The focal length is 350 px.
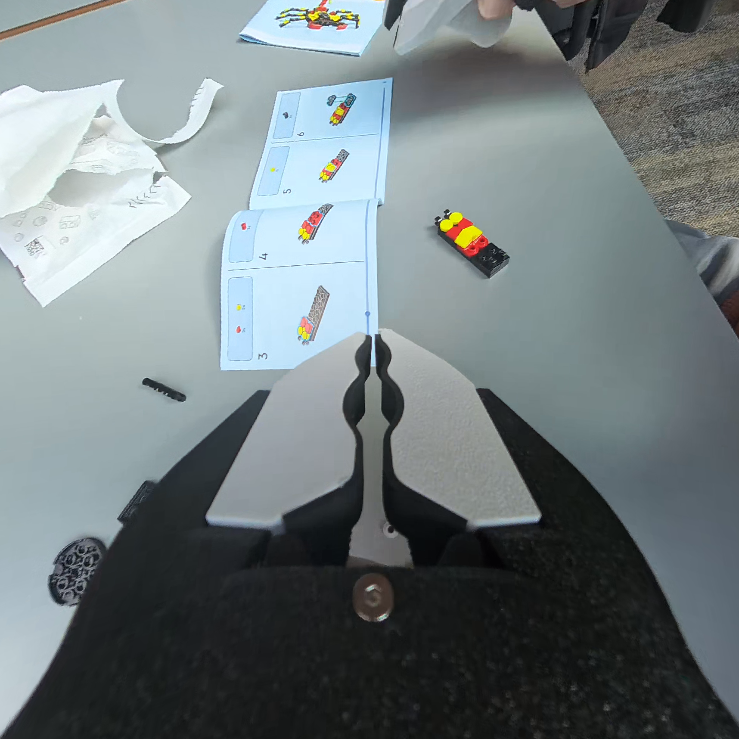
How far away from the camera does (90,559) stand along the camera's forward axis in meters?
0.20

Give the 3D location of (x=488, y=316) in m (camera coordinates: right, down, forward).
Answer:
(0.073, -0.033, 0.206)

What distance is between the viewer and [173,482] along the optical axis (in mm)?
72

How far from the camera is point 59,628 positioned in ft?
0.63

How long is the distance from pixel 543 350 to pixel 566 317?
0.03 metres

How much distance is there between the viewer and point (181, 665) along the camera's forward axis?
0.04 meters

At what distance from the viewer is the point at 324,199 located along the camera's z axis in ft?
0.83

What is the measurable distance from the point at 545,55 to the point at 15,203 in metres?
0.41

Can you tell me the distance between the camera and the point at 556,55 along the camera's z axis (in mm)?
262

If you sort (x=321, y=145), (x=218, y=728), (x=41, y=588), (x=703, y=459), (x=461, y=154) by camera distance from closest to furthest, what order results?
(x=218, y=728), (x=703, y=459), (x=41, y=588), (x=461, y=154), (x=321, y=145)

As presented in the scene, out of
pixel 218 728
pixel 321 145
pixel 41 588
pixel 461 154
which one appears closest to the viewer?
pixel 218 728

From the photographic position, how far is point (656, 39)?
1165mm

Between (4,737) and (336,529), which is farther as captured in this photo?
(336,529)

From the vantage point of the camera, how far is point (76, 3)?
418 millimetres

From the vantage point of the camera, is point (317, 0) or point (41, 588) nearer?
point (41, 588)

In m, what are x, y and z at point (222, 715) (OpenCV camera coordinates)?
(-0.016, 0.039, 0.041)

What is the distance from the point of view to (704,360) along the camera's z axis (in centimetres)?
17.7

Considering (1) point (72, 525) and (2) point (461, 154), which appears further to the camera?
(2) point (461, 154)

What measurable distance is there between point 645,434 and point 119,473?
29.3 centimetres

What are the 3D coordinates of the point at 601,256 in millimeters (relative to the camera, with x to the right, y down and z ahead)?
(142, -69, 205)

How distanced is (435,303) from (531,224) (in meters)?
0.08

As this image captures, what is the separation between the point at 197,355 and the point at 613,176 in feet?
0.98

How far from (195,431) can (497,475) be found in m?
0.20
